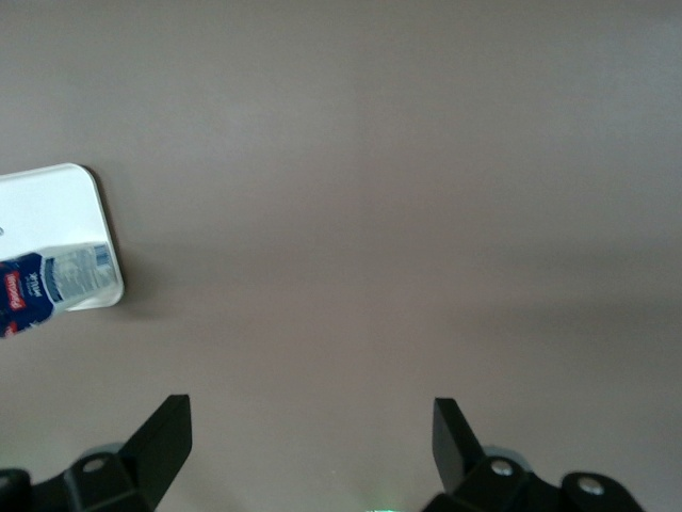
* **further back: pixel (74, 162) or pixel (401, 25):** pixel (74, 162)
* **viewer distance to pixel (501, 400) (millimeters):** 590
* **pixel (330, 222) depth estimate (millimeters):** 570
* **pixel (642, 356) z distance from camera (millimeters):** 546
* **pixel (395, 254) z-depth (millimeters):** 566
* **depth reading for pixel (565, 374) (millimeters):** 567
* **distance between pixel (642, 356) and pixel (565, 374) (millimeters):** 99
